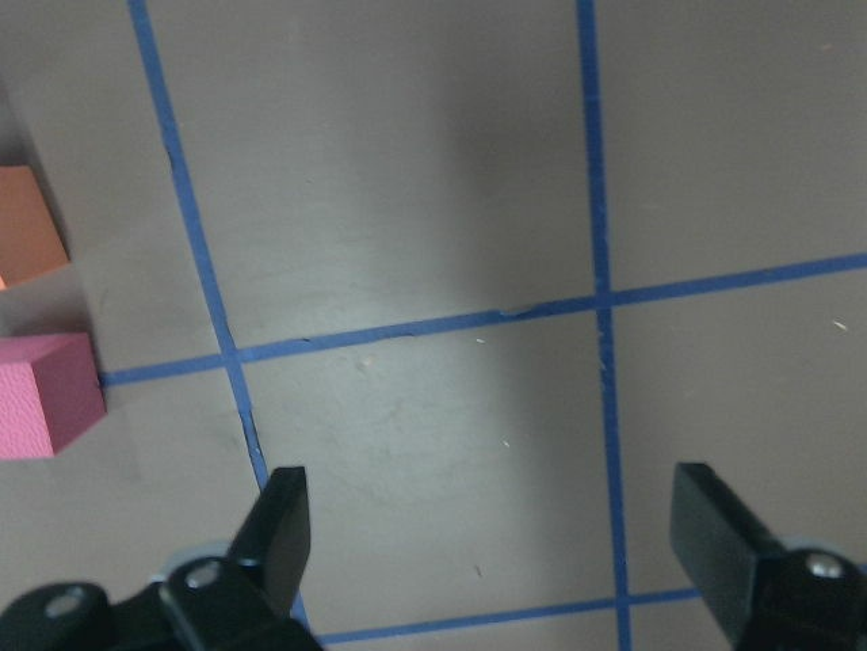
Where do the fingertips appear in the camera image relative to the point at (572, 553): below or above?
above

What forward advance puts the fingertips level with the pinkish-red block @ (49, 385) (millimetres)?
~194 millimetres

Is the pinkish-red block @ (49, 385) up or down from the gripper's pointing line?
down

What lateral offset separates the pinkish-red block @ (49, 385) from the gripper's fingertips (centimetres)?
left: 24.3 centimetres

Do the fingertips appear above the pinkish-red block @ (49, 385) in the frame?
no

